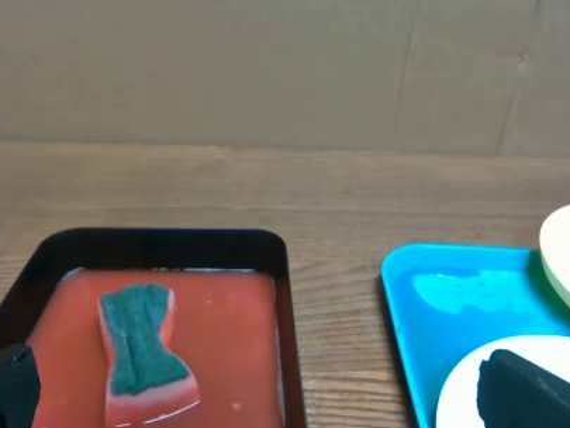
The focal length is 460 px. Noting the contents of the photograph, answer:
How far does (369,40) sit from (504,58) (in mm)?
170

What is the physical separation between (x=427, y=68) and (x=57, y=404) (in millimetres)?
527

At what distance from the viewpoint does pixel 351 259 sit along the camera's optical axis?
0.409 metres

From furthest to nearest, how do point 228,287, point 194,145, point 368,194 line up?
point 194,145 → point 368,194 → point 228,287

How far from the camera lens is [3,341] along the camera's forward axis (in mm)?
273

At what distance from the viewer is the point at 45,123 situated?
58.7 centimetres

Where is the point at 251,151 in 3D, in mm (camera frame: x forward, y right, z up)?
(597, -45, 82)

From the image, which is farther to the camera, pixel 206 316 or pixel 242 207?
pixel 242 207

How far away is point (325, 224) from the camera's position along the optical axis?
0.457m

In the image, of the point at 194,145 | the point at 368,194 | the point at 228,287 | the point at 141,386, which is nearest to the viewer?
the point at 141,386

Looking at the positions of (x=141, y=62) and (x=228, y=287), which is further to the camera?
(x=141, y=62)

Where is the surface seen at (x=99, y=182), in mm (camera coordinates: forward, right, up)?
(509, -212, 36)

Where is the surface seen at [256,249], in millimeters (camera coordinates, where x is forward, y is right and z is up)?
(370, -23, -29)

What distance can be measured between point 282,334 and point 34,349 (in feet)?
0.543

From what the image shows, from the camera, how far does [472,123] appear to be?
24.03 inches

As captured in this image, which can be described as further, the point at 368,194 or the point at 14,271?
the point at 368,194

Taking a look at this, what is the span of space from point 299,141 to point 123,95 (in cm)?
23.6

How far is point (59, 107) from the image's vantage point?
578mm

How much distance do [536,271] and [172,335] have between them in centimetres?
30.7

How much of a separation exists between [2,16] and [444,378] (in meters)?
0.597

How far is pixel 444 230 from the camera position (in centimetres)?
45.8

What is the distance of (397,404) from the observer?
0.936 ft

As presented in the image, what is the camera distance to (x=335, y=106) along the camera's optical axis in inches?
23.30
